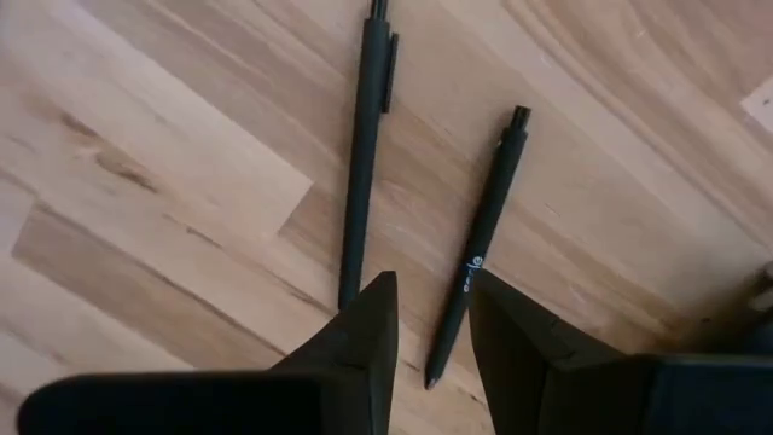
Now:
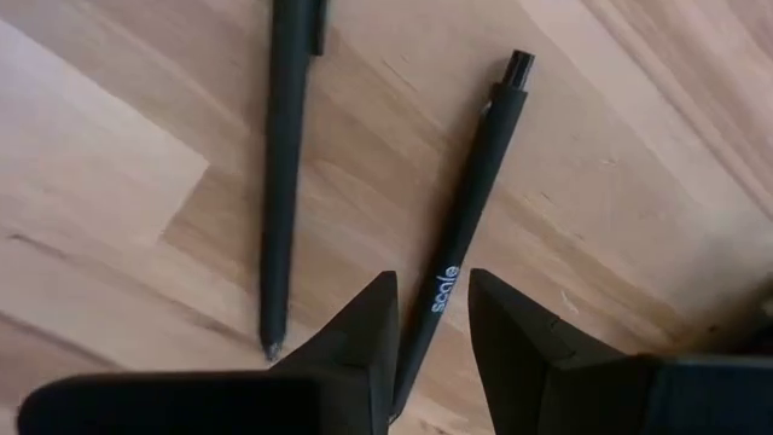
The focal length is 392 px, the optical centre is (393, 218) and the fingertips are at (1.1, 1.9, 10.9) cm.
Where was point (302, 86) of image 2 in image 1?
[375, 132]
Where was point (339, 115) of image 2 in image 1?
[399, 151]
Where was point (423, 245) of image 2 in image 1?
[457, 241]
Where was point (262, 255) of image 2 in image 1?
[344, 246]
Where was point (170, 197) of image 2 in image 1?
[285, 205]
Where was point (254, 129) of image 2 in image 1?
[342, 160]
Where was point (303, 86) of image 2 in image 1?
[376, 132]
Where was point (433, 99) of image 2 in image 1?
[464, 140]
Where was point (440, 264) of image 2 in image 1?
[468, 254]
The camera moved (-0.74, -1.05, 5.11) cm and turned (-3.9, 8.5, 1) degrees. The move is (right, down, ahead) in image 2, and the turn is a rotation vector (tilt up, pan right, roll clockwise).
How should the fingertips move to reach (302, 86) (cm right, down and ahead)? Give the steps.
In image 1: (375, 132)
Lens distortion: small, but the shift is too small to rely on once the turn is undone
Estimated depth ≈ 10.4 cm
Right of the camera = (x - centre x) × depth / focal length = (302 - 393) × 10.4 / 392 = -2.4 cm
Down from the camera = (y - centre y) × depth / focal length = (86 - 218) × 10.4 / 392 = -3.5 cm
Offset = (right, down, depth) - fingertips = (-2.4, -3.5, 10.4) - (1.1, 1.9, 10.9) = (-3.5, -5.4, -0.5) cm
Between the fingers? no
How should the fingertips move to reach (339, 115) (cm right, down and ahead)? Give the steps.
In image 1: (399, 151)
Lens distortion: small
Without the rotation = (399, 151) rotated by (3.9, -8.5, -1) degrees = (339, 123)
Parallax in y = 123 - 115 = 8 px, too small to triangulate
Estimated depth ≈ 11.2 cm
Right of the camera = (x - centre x) × depth / focal length = (339 - 393) × 11.2 / 392 = -1.5 cm
Down from the camera = (y - centre y) × depth / focal length = (115 - 218) × 11.2 / 392 = -2.9 cm
Offset = (right, down, depth) - fingertips = (-1.5, -2.9, 11.2) - (1.1, 1.9, 10.9) = (-2.6, -4.8, 0.3) cm
Between the fingers? no
